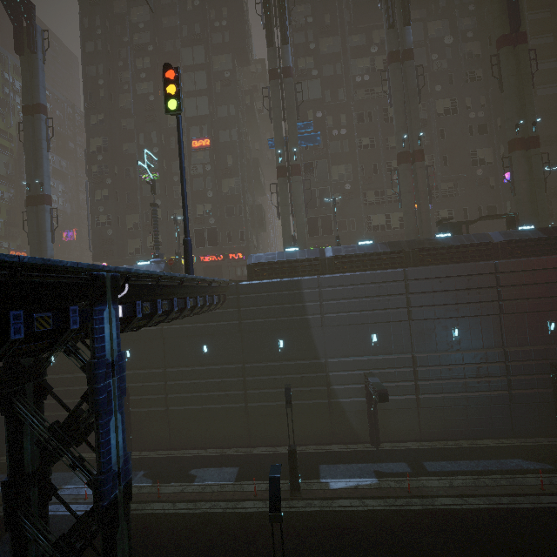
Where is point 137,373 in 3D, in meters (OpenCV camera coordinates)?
(-10.62, 7.16, 20.92)

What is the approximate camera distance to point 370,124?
3122cm

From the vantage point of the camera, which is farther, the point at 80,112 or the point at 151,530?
the point at 80,112

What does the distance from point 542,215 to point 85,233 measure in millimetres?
86096

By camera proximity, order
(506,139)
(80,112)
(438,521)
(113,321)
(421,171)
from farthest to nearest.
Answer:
(80,112)
(506,139)
(421,171)
(438,521)
(113,321)

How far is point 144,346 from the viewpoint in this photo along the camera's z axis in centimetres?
2117

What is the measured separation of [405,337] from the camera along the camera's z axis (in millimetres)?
19562

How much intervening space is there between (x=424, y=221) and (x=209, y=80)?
2863 centimetres

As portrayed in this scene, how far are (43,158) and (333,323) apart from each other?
31.4 m

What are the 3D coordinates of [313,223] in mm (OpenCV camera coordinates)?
(3803, -5962, 30047)

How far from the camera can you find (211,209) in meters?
31.1

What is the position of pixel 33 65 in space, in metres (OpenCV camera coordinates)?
(-24.14, -20.96, 27.44)

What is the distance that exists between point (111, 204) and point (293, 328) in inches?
1044

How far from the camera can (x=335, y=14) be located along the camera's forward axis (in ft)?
105

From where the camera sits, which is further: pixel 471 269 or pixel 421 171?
pixel 421 171

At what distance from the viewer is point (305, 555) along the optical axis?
38.3 ft

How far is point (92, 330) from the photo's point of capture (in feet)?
24.5

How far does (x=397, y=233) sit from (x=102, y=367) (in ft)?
98.6

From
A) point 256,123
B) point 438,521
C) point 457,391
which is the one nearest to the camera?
point 438,521

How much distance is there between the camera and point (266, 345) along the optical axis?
20.4m

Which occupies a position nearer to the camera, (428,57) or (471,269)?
(471,269)

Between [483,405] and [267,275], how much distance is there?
1723 cm

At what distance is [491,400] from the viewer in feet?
61.5
